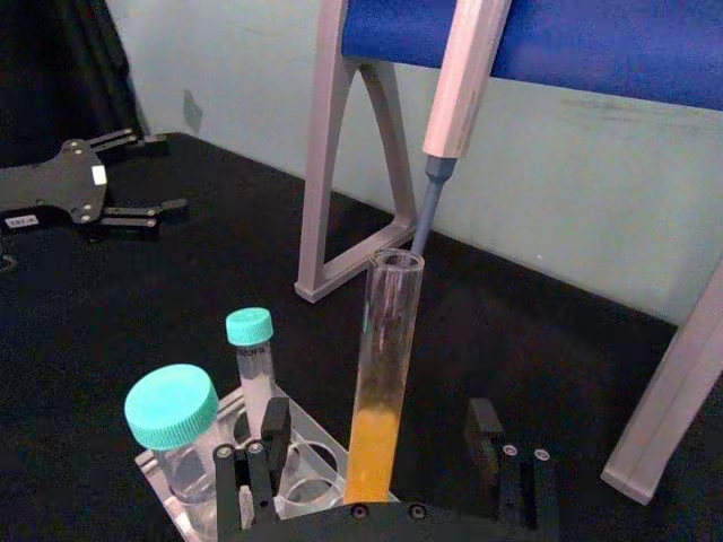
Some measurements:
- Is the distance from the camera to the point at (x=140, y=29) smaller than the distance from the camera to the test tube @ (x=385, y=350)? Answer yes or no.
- no
